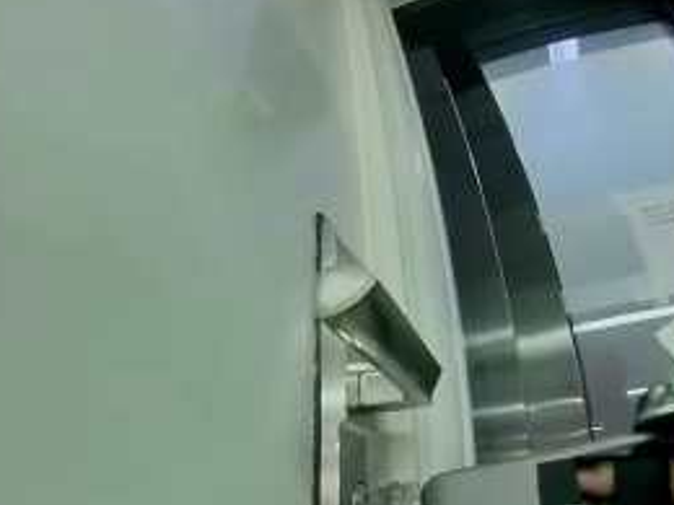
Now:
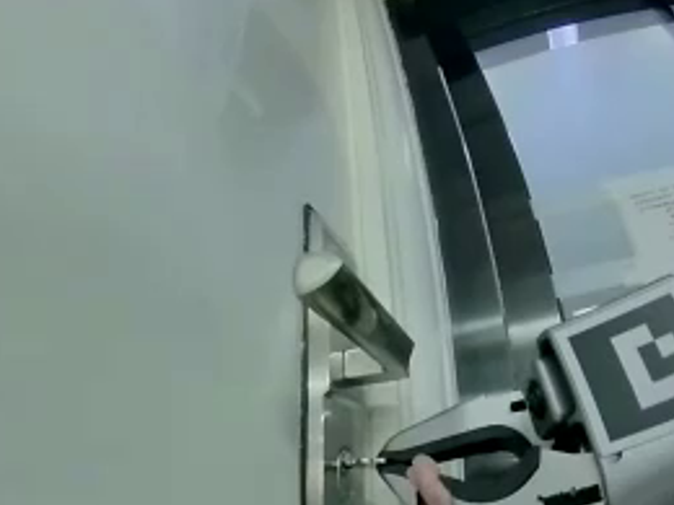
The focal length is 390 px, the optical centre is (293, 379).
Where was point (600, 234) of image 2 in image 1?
[609, 248]
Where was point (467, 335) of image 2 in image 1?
[477, 347]
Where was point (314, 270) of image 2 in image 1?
[339, 288]
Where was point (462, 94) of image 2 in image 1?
[468, 105]
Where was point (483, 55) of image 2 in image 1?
[488, 67]
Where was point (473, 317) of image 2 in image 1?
[482, 329]
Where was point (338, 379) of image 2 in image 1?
[353, 405]
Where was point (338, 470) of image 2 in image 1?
[352, 504]
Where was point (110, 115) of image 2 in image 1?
[106, 105]
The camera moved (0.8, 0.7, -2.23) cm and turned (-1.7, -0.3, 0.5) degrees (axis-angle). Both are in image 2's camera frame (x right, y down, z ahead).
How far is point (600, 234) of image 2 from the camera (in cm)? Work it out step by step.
Same point in image 1: (609, 248)
Lens distortion: too large to triangulate
Depth by eye ≈ 59.2 cm
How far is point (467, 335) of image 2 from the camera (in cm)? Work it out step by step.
Same point in image 1: (477, 347)
Lens distortion: too large to triangulate
Depth by eye ≈ 59.5 cm
